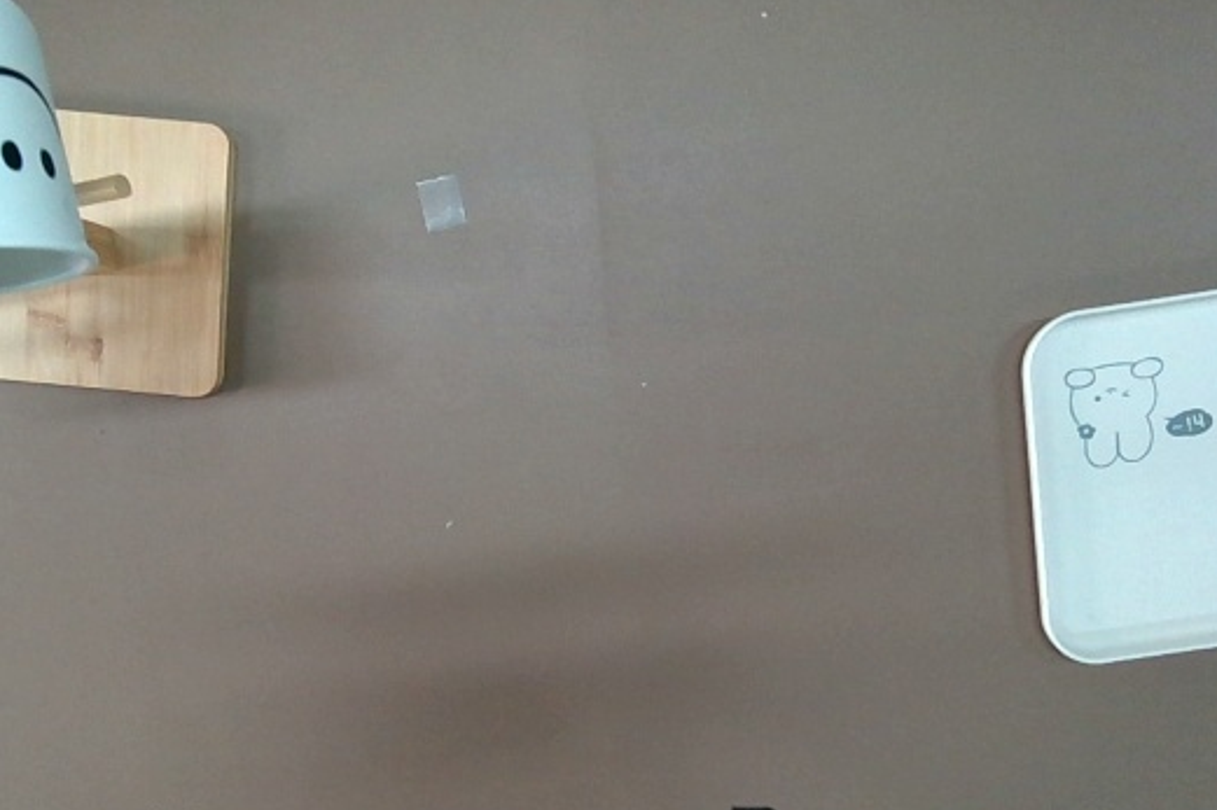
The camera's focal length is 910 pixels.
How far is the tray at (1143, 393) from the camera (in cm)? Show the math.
Actual size ≈ 21.8 cm
Opposite edges: (1144, 302), (1144, 654)
Apparent size = 654 − 302 = 352 px
Depth = focal length × actual size / apparent size = 910 × 21.8 / 352 = 56.4 cm
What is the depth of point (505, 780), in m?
0.584
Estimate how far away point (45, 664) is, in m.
0.579
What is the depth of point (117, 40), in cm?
53.0
